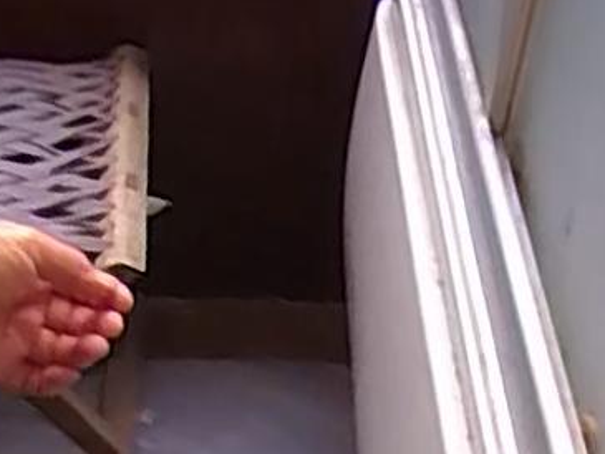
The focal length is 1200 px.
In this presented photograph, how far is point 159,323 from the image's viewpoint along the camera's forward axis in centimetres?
129.4

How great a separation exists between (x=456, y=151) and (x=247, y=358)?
0.560m

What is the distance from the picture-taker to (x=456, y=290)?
0.686 meters

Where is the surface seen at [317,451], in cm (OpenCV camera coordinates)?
(1.4, 21.4, 114.1)

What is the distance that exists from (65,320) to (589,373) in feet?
0.939

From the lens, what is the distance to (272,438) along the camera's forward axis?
3.806 feet

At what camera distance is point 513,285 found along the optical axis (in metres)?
0.632

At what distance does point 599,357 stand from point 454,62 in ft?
0.928

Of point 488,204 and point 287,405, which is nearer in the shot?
point 488,204

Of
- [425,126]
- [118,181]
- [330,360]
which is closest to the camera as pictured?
[425,126]

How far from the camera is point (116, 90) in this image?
1.042 m

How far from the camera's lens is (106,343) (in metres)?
0.645

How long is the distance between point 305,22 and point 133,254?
2.553ft

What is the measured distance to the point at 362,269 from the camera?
979 millimetres

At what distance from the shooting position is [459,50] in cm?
77.6

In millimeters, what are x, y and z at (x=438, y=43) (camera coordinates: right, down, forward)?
(92, -124, 814)

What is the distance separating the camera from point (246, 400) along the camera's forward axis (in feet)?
3.953

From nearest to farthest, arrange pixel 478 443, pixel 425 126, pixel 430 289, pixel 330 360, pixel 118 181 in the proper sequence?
pixel 478 443
pixel 430 289
pixel 425 126
pixel 118 181
pixel 330 360

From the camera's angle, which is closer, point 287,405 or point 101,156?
point 101,156

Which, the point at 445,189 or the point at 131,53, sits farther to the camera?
the point at 131,53

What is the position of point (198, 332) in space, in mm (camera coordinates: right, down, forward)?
(-112, 113, 1289)

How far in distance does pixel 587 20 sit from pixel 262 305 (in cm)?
46.8

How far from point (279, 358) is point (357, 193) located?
0.301 meters
